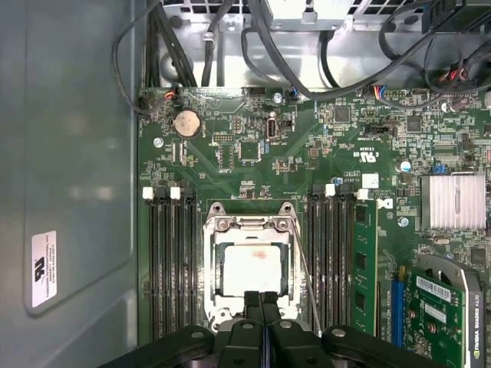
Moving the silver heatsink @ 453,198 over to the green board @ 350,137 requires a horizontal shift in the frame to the left.
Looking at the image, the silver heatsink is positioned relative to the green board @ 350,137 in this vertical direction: down.
